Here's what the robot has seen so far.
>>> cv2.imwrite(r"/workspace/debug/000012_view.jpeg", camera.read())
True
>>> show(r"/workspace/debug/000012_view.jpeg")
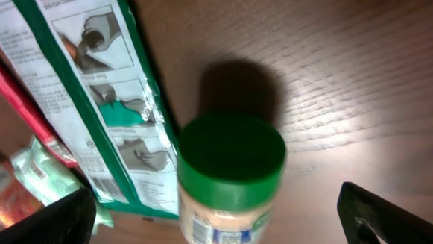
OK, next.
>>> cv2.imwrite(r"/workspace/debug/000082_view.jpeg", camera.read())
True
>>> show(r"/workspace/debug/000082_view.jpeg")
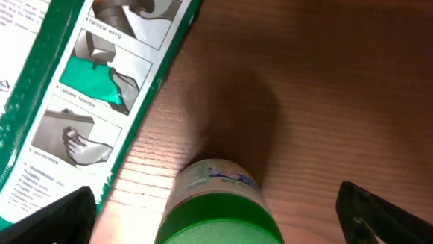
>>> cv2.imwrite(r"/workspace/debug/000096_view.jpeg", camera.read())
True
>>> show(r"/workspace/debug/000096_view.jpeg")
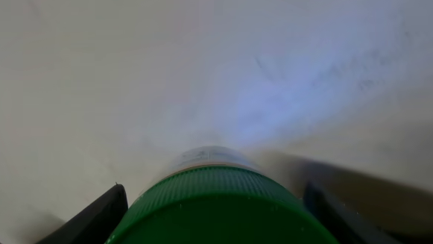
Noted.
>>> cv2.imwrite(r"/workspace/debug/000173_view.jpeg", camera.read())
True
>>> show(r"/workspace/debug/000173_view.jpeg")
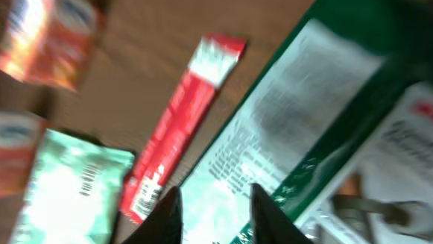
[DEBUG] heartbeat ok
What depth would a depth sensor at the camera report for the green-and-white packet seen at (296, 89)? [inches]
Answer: 6.1 in.
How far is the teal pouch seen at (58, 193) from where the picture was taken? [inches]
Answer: It's about 7.5 in away.
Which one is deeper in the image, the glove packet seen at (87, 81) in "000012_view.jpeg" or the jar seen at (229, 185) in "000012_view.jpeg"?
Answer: It's the glove packet.
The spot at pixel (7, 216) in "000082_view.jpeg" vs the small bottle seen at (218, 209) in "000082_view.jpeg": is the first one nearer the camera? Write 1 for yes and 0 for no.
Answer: 0
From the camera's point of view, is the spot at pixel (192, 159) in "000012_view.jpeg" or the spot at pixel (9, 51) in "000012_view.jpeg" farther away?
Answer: Farther: the spot at pixel (9, 51) in "000012_view.jpeg"
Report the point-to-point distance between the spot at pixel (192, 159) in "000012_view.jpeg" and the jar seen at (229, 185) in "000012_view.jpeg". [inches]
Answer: approx 1.0 in
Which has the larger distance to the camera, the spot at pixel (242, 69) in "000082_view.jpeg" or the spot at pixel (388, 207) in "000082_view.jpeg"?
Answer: The farther one is the spot at pixel (242, 69) in "000082_view.jpeg".
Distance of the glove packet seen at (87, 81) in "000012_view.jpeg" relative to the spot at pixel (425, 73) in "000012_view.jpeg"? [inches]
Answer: Roughly 8.4 in.
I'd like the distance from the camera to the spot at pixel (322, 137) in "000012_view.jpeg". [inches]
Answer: Maybe 6.6 in.
